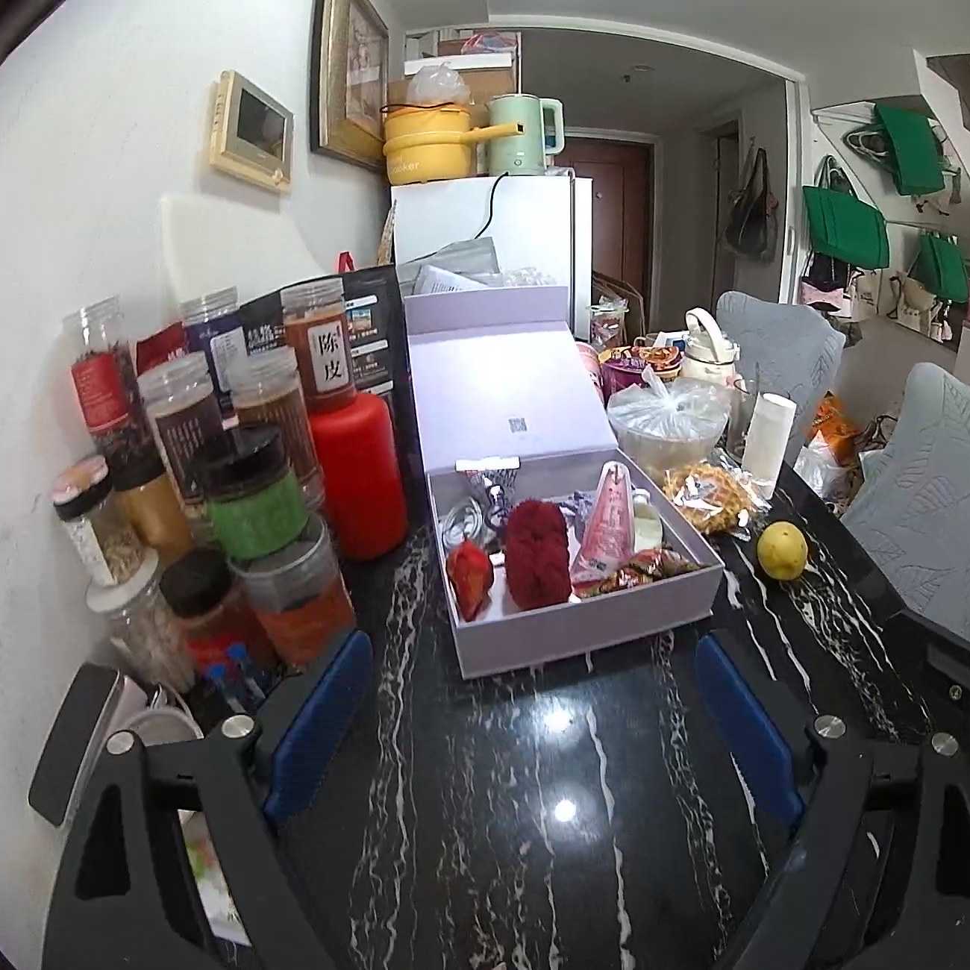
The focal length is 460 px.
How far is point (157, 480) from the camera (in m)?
0.28
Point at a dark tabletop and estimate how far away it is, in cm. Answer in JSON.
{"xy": [532, 821], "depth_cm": 23.6}
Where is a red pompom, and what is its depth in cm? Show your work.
Pixel: (537, 557)
Edges: (504, 556), (568, 552)
Apparent span = sqrt((568 - 504)^2 + (556 - 552)^2) = 64 px
Actual span: about 5.2 cm
Depth = focal length * actual span / apparent span = 460 * 5.2 / 64 = 37.4 cm
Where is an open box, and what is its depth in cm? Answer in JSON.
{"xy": [584, 635], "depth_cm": 34.2}
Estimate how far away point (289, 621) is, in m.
0.30
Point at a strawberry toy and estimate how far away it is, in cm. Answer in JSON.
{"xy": [468, 571], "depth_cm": 36.8}
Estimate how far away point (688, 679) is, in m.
0.33
